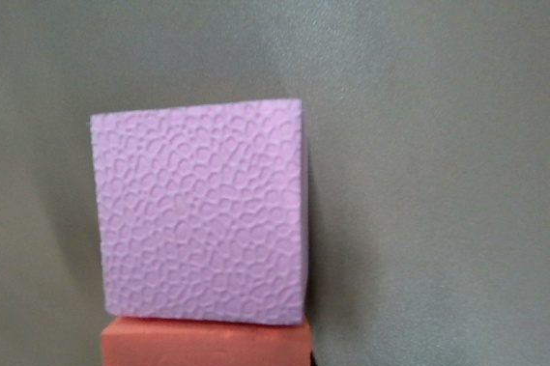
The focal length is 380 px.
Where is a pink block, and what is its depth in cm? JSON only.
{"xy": [203, 183], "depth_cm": 10.3}
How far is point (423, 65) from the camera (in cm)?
14.3
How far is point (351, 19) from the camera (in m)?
0.147
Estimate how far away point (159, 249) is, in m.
0.108
